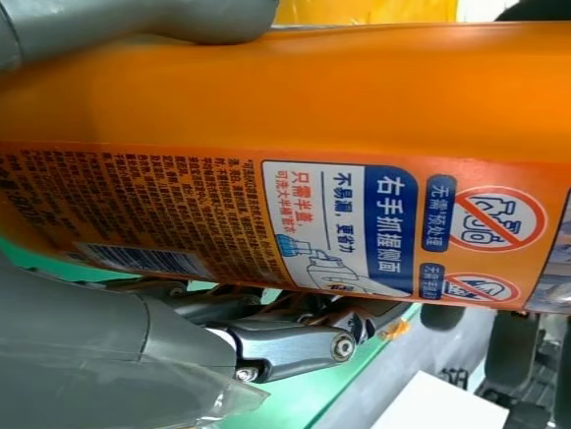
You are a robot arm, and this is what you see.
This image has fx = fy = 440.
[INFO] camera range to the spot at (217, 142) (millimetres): 94
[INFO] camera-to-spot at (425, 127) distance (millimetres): 81
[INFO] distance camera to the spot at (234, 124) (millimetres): 92
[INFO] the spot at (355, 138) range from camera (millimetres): 85
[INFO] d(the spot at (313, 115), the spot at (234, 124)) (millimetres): 17
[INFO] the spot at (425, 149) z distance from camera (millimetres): 81
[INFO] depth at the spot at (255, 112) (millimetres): 91
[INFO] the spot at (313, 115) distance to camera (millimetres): 87
